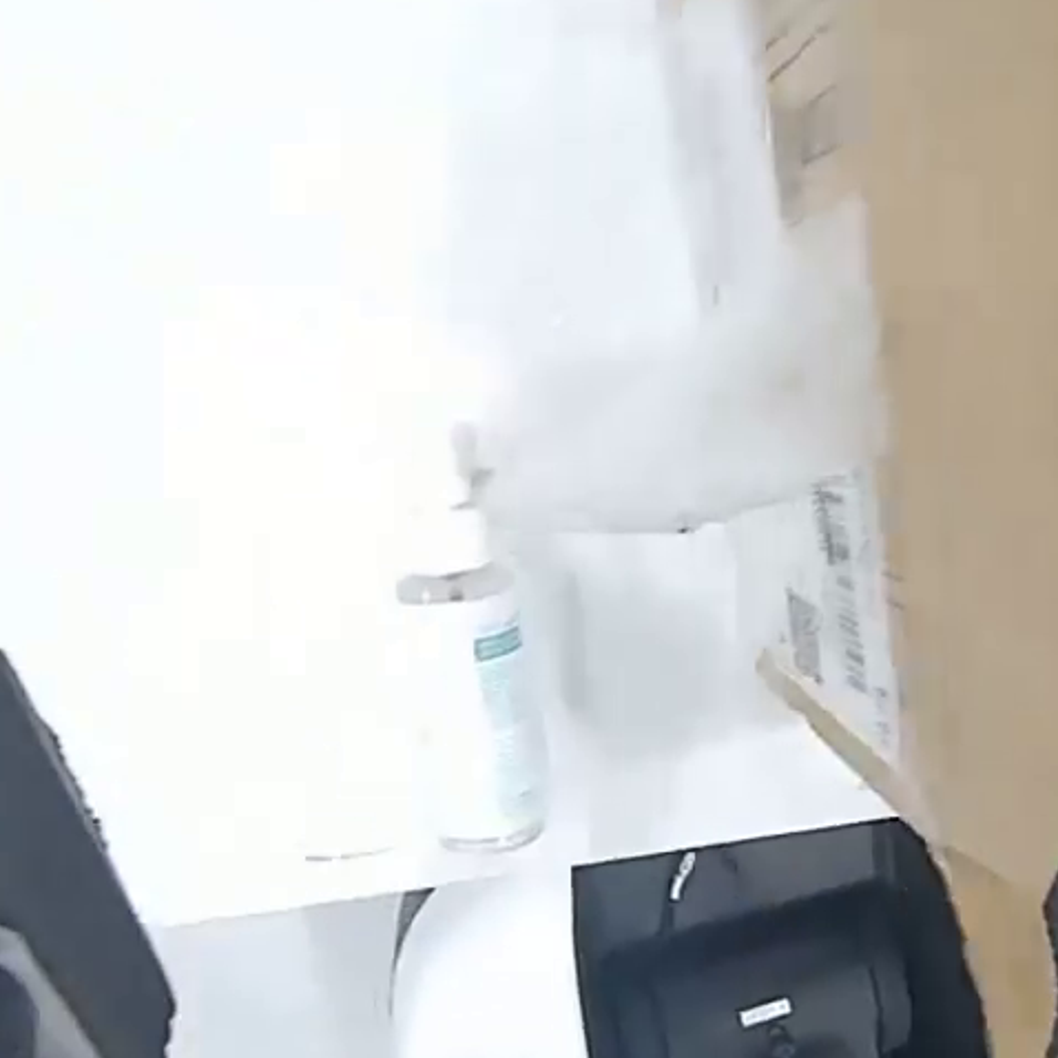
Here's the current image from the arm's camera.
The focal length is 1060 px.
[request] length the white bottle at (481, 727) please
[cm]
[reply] 12.0 cm
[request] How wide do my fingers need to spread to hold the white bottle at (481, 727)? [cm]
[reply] 4.0 cm
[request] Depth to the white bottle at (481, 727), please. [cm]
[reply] 34.7 cm
